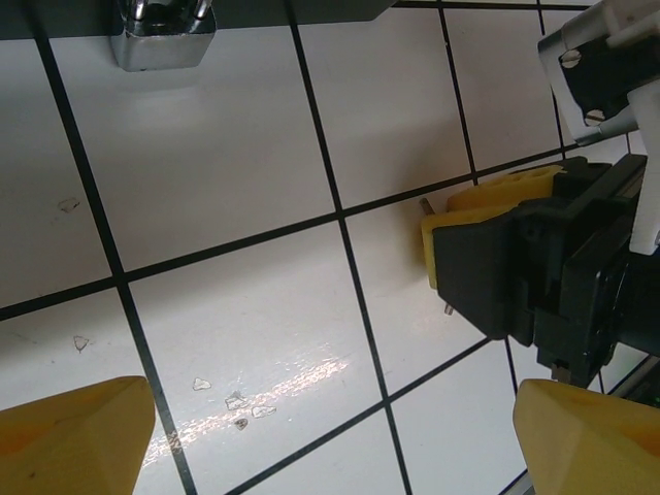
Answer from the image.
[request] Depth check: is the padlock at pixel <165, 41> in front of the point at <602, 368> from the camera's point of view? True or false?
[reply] True
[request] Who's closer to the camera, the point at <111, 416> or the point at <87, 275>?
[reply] point at <111, 416>
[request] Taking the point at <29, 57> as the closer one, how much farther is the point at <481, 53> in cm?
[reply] 11.4
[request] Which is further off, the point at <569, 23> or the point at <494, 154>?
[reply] point at <494, 154>
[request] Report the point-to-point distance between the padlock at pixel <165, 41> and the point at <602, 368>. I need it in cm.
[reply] 36.9
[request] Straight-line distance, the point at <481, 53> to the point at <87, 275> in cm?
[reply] 24.7
